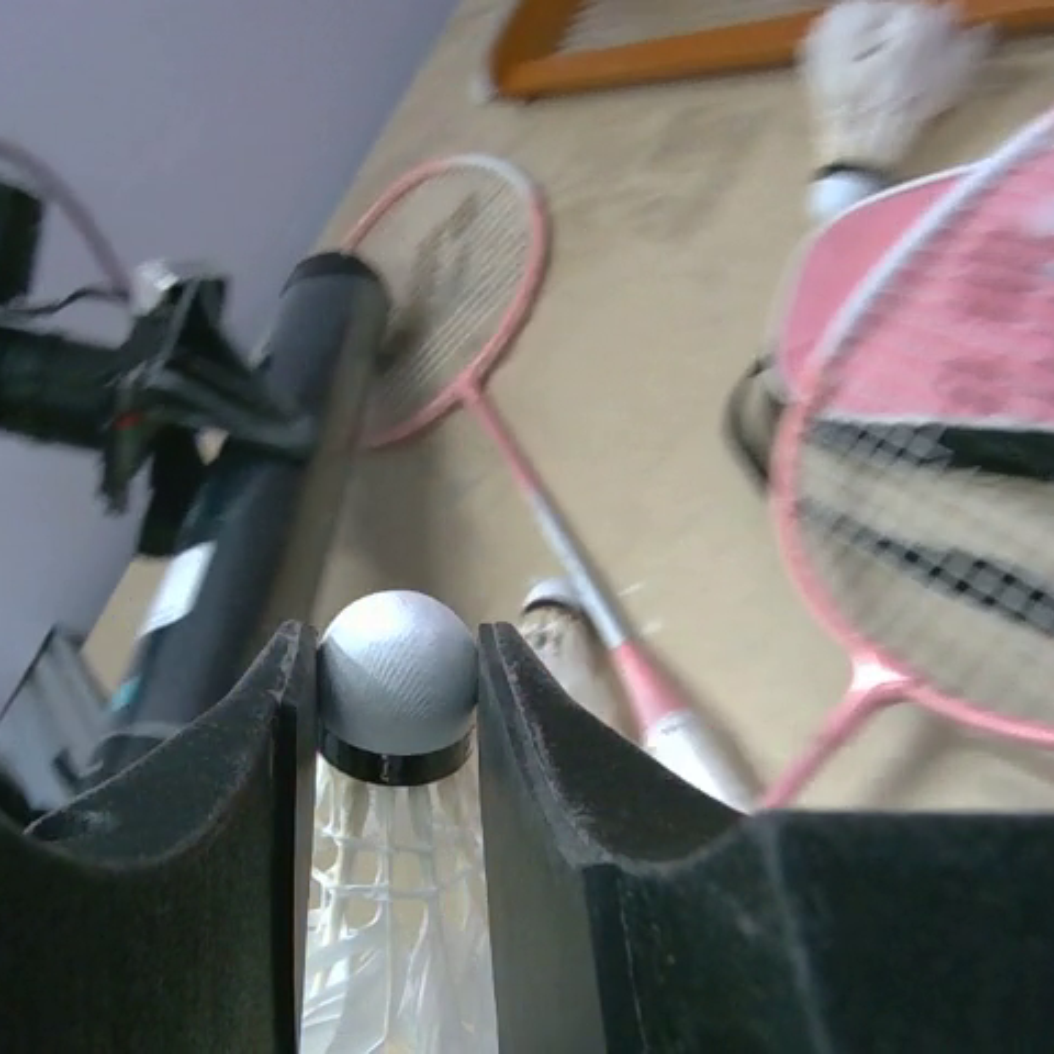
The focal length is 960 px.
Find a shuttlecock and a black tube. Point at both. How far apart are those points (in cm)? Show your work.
Shuttlecock: pixel (888, 53), depth ≈ 35.6 cm
Black tube: pixel (260, 521), depth ≈ 40.6 cm
Offset across the image ≈ 30.1 cm
Depth offset = 40.6 - 35.6 = 5.0 cm
Total distance = sqrt(offset across the image^2 + depth offset^2) = sqrt(30.1^2 + 5.0^2) = 30.5 cm
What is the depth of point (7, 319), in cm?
46.1
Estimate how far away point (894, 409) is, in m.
0.319
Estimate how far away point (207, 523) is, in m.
0.408
